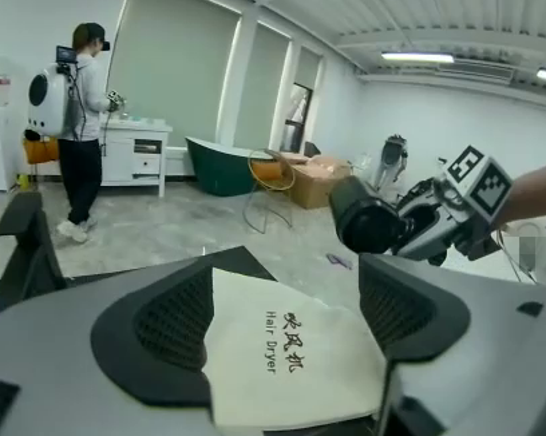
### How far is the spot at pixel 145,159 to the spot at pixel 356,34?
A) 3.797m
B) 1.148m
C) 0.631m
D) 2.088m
A

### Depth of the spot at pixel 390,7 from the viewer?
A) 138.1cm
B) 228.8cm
A

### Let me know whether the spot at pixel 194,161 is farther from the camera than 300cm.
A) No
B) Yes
A

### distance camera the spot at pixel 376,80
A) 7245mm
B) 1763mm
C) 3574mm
C

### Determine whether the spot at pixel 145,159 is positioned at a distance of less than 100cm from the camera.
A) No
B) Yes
A

